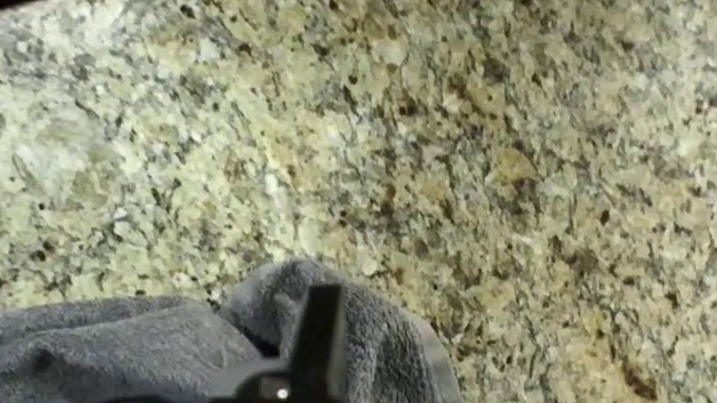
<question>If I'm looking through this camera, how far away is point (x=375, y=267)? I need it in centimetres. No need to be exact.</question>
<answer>45 cm.</answer>
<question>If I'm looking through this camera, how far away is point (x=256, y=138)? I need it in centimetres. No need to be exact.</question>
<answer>45 cm.</answer>
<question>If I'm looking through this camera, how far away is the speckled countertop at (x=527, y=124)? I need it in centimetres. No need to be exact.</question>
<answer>45 cm.</answer>
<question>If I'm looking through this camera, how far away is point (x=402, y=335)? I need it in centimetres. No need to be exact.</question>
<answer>43 cm.</answer>
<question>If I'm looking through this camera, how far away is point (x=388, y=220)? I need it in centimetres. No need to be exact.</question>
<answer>45 cm.</answer>
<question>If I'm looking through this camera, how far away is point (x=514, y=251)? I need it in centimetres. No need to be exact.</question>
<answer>45 cm.</answer>
